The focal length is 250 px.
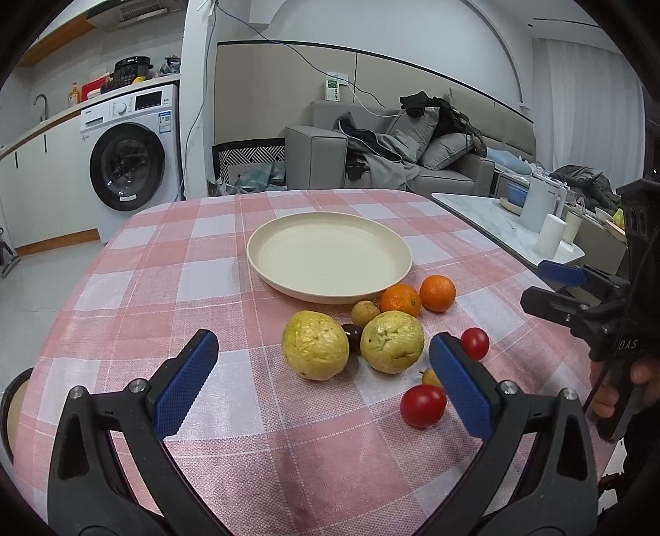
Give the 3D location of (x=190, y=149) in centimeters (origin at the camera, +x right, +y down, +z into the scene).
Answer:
(-68.6, -56.3, 109.7)

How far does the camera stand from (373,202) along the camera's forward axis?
0.527m

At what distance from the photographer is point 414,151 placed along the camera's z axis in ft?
4.495

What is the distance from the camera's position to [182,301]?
234mm

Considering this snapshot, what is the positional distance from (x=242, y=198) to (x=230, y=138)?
4.537ft

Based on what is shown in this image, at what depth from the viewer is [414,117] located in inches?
53.79

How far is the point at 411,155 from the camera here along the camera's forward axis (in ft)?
4.342

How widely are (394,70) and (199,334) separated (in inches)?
87.63

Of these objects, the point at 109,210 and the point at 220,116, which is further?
the point at 220,116

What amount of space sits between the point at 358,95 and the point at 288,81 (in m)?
0.530

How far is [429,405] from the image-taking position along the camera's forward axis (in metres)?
0.131

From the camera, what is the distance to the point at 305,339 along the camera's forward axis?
6.26 inches

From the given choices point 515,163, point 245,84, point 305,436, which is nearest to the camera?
point 305,436

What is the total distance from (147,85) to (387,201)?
1306 millimetres

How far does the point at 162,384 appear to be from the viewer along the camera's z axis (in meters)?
0.065

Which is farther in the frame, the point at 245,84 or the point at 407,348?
the point at 245,84

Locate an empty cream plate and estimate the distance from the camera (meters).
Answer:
[330,258], 0.319 meters

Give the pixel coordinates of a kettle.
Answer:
(540, 206)

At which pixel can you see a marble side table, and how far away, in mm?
(507, 223), 783 mm

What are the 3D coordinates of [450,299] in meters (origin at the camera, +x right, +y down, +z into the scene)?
(0.129, 0.042, 0.233)
